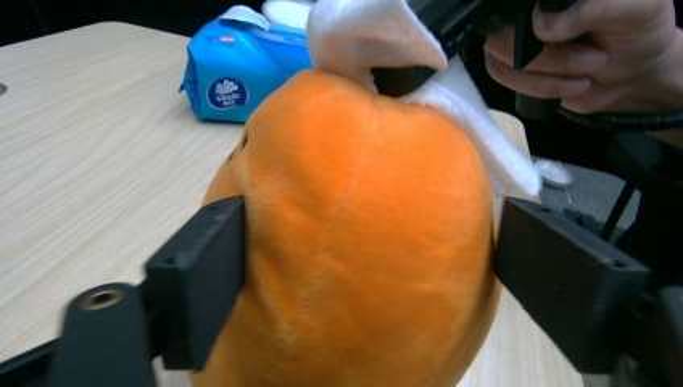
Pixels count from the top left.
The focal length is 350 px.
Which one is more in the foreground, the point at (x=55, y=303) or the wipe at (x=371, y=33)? wipe at (x=371, y=33)
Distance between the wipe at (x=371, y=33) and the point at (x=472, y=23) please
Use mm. 42
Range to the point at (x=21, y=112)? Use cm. 30.4
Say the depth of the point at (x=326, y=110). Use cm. 8.2
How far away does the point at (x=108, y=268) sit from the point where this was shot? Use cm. 19.6
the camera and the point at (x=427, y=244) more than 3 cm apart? Yes
